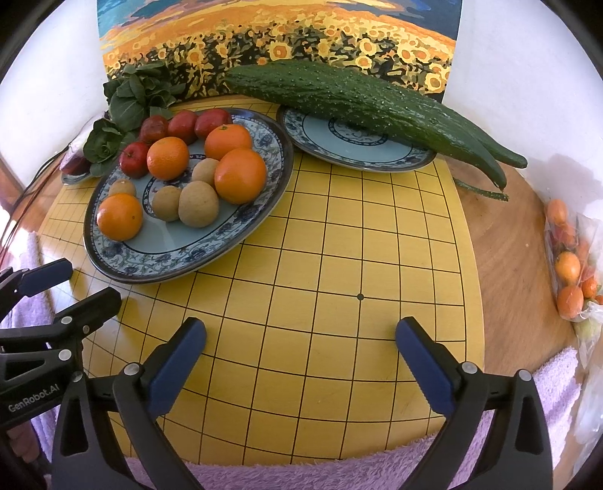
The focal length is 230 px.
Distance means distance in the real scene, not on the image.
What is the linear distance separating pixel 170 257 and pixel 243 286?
0.048 metres

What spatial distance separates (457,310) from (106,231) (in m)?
0.227

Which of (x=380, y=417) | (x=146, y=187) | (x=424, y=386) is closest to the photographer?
(x=424, y=386)

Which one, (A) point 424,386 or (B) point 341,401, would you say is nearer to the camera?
(A) point 424,386

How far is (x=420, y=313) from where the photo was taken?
116 millimetres

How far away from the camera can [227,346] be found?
0.108 meters

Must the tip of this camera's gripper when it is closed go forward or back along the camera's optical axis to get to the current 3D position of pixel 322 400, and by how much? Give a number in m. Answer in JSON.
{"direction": "back", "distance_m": 0.033}

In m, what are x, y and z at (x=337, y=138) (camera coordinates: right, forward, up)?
(0.030, 0.179, 0.097)

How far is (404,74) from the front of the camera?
8.04 inches

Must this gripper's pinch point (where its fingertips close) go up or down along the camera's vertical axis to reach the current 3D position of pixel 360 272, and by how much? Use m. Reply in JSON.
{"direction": "up", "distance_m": 0.025}

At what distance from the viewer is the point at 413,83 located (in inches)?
8.38

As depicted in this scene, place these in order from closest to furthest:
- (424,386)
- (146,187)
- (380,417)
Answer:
1. (424,386)
2. (380,417)
3. (146,187)

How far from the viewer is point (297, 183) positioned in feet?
0.520

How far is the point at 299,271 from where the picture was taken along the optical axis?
0.421 feet

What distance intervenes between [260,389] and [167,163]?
0.156m

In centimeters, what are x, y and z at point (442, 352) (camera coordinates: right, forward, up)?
(5.3, 7.0, -3.8)

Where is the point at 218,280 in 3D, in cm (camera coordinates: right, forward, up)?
(-4.8, 12.5, -1.6)

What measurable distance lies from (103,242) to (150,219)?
0.142 ft

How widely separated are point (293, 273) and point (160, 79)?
289 mm

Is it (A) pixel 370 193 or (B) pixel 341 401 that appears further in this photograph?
(A) pixel 370 193

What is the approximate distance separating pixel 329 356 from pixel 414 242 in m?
0.088

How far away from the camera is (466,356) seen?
0.102 meters

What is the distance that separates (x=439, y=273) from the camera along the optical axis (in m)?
0.128

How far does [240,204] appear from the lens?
141mm

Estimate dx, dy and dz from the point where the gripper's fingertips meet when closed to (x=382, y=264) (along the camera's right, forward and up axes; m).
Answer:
(0.046, 0.001, 0.030)

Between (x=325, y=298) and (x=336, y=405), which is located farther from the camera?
(x=325, y=298)

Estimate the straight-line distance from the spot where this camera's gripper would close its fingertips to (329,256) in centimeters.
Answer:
3.7
